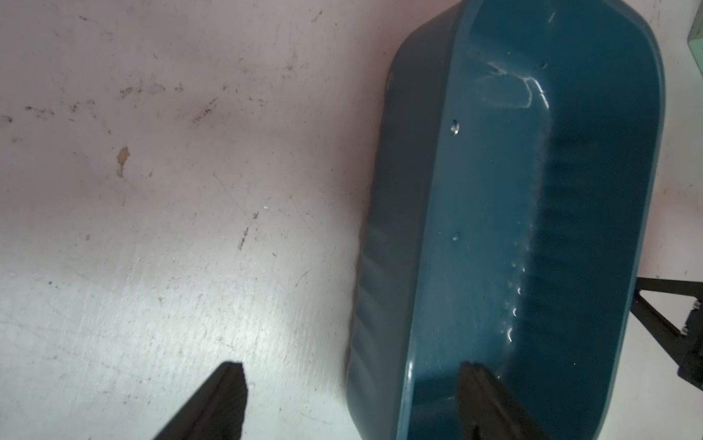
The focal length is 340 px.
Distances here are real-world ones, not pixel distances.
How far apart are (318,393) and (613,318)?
181 millimetres

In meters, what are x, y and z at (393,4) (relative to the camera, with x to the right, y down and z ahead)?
(0.022, -0.104, 0.168)

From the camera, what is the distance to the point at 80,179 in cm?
12.5

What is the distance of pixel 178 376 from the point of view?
15.7 cm

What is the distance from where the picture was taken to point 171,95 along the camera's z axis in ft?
0.433

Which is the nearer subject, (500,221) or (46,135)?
(46,135)

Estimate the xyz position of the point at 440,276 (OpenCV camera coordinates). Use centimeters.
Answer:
(5.6, 3.2, 21.8)

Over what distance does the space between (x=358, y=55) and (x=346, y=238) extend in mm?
88

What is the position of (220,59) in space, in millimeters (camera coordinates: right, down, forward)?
(-55, -63, 137)

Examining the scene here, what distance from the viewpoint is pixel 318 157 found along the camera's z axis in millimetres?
166

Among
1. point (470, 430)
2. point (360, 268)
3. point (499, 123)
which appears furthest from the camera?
point (499, 123)

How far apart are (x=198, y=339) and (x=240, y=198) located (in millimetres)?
62

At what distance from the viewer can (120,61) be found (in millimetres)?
122

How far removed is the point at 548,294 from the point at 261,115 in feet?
0.723

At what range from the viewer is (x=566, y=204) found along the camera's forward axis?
0.237m

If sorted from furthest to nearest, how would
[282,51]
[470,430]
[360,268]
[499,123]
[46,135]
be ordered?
[499,123] → [360,268] → [282,51] → [46,135] → [470,430]

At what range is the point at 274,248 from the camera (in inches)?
6.50

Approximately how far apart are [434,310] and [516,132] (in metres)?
0.122

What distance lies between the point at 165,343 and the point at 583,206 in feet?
0.830

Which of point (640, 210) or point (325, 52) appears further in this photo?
point (640, 210)

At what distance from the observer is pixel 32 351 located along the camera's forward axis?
12.9cm

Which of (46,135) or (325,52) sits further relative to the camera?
(325,52)

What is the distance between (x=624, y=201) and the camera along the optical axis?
0.211 m
